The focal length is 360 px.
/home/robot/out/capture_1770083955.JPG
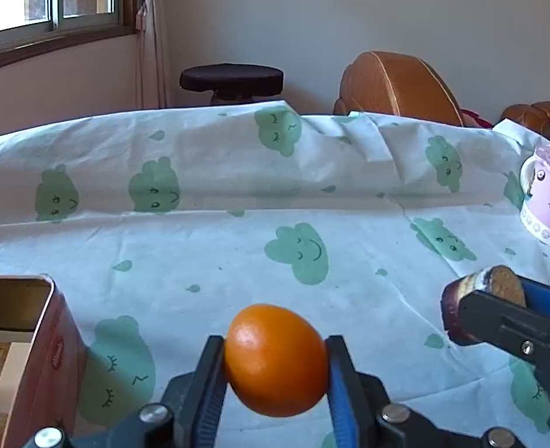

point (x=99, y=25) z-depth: 158.9 centimetres
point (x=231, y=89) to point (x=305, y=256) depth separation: 158.5 centimetres
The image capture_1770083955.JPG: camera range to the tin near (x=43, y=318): 12.2 centimetres
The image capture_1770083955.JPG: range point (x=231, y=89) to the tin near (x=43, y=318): 188.0 centimetres
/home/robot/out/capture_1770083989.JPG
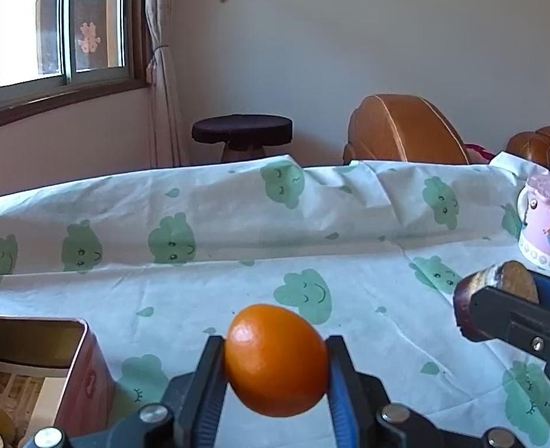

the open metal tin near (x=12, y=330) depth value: 16.7 centimetres
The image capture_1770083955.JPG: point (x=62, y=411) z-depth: 12.0 centimetres
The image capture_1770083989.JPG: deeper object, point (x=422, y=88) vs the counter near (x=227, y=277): point (x=422, y=88)
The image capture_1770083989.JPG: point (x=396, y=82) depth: 219.4 centimetres
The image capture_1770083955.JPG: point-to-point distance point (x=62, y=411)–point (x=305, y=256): 18.0 centimetres
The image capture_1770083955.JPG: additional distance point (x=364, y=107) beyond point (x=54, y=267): 127.2 centimetres
